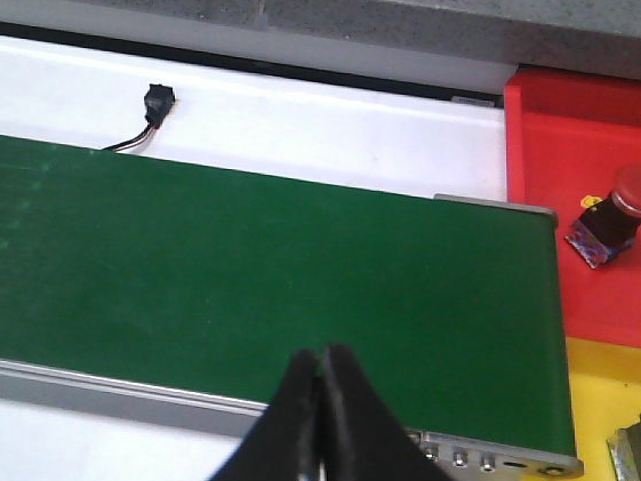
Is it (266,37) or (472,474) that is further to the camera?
(266,37)

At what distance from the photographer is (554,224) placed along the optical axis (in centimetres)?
35.6

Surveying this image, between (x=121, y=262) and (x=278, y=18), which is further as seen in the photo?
(x=278, y=18)

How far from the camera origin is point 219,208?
1.166ft

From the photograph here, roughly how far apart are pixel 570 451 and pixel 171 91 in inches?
16.09

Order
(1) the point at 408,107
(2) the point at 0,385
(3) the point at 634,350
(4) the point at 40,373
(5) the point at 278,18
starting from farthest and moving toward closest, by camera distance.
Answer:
(1) the point at 408,107
(5) the point at 278,18
(3) the point at 634,350
(2) the point at 0,385
(4) the point at 40,373

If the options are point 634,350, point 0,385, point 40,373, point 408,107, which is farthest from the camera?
point 408,107

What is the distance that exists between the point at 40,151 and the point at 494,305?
0.307m

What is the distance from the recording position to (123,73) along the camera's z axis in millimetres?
520

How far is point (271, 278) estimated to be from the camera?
32.9 centimetres

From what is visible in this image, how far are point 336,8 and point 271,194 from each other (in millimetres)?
189

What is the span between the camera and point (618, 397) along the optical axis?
1.187ft

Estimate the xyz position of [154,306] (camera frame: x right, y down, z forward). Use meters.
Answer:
(-0.093, 0.037, 0.317)

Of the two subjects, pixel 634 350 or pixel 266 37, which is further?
pixel 266 37

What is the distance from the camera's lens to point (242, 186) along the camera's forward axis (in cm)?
36.6

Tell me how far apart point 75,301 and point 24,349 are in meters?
0.035

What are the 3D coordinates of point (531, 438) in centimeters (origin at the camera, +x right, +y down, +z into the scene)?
(10.5, 9.8, 28.0)

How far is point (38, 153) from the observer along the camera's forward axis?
375mm

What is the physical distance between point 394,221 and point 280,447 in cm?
28.3

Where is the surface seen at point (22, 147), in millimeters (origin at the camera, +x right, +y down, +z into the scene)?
(-199, -62, 377)

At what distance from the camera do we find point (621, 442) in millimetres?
333

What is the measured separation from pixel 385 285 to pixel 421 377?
5.8cm

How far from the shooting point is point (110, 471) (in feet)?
1.094
